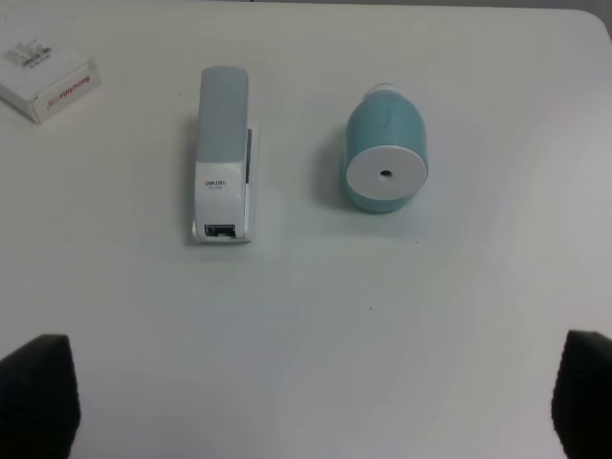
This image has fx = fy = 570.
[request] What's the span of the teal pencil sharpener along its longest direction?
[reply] 10.0cm
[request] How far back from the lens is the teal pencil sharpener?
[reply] 41.2cm
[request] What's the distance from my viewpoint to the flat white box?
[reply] 51.8cm
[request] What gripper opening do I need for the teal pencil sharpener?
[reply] 5.8cm
